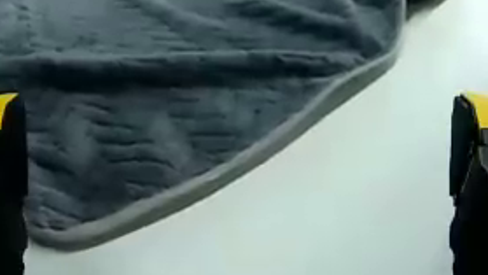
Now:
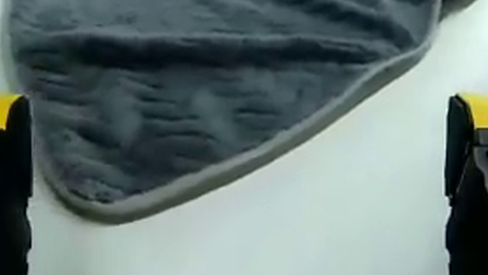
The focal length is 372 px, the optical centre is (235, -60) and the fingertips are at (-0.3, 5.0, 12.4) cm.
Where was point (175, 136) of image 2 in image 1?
[127, 161]
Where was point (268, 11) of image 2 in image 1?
[230, 26]
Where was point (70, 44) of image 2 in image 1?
[29, 69]
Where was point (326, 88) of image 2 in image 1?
[286, 105]
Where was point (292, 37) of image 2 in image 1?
[253, 53]
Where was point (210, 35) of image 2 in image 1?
[168, 55]
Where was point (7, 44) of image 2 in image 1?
out of view
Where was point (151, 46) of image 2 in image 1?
[108, 68]
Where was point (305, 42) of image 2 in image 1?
[266, 58]
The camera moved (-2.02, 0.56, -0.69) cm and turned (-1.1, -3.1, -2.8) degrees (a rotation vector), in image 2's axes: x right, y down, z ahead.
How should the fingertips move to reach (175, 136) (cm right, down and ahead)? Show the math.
Same point in image 1: (127, 161)
Lens distortion: too large to triangulate
Depth by eye ~ 17.4 cm
Right of the camera ~ -3.2 cm
Down from the camera ~ 10.3 cm
From the fingertips = (right, down, depth) - fingertips = (-3.2, 10.3, 17.4) - (-0.3, 5.0, 12.4) = (-2.9, 5.3, 5.0) cm
Between the fingers? no
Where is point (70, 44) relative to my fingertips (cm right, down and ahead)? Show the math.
Same point in image 1: (29, 69)
Lens distortion: too large to triangulate
Depth by eye ~ 23.6 cm
Right of the camera ~ -11.6 cm
Down from the camera ~ 7.3 cm
From the fingertips = (right, down, depth) - fingertips = (-11.6, 7.3, 23.6) - (-0.3, 5.0, 12.4) = (-11.3, 2.3, 11.2) cm
Between the fingers? no
